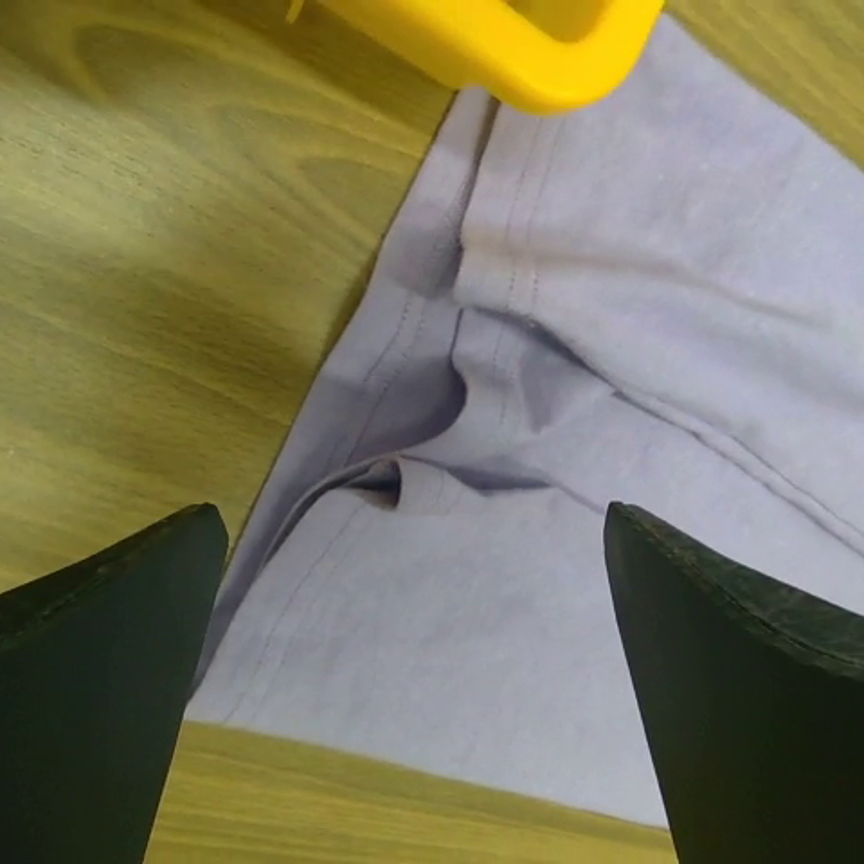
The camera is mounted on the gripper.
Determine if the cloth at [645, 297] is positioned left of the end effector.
no

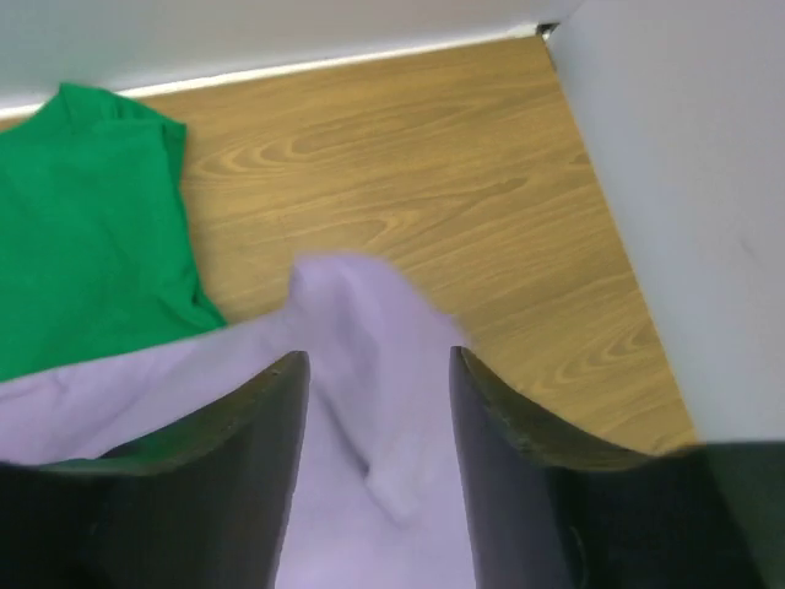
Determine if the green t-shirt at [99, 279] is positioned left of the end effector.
yes

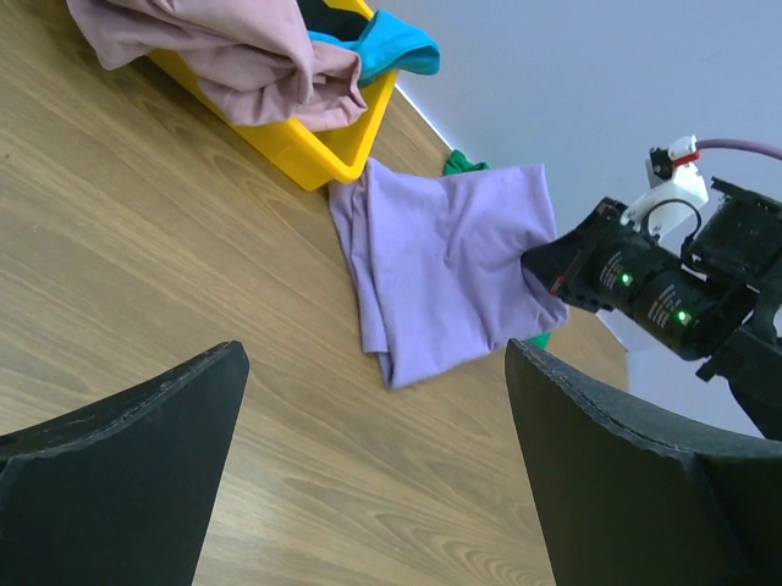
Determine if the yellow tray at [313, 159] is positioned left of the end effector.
yes

